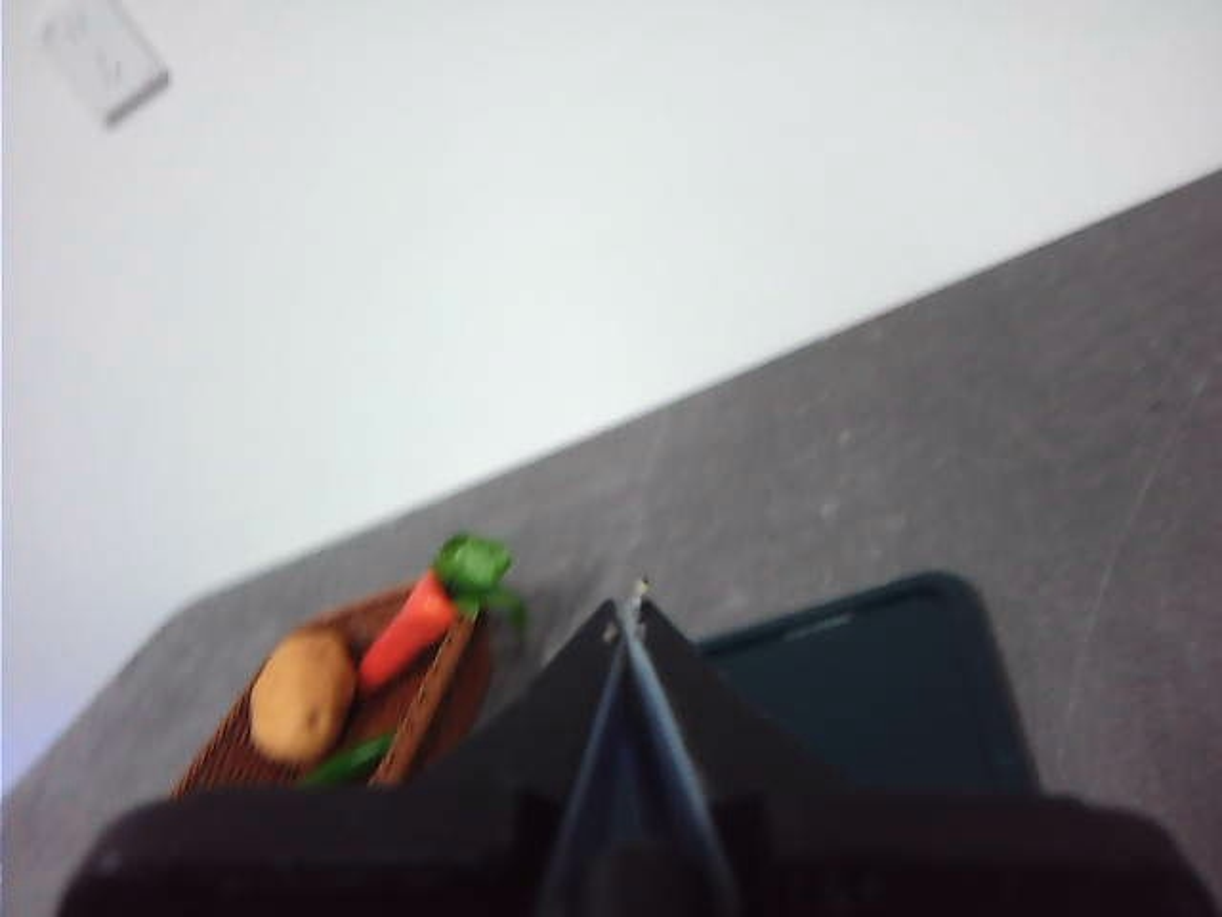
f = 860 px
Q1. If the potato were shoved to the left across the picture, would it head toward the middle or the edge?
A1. the edge

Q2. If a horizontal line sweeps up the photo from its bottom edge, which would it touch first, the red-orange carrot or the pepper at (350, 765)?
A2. the pepper

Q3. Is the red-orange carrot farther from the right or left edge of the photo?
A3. right

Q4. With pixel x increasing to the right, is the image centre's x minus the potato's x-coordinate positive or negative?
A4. positive

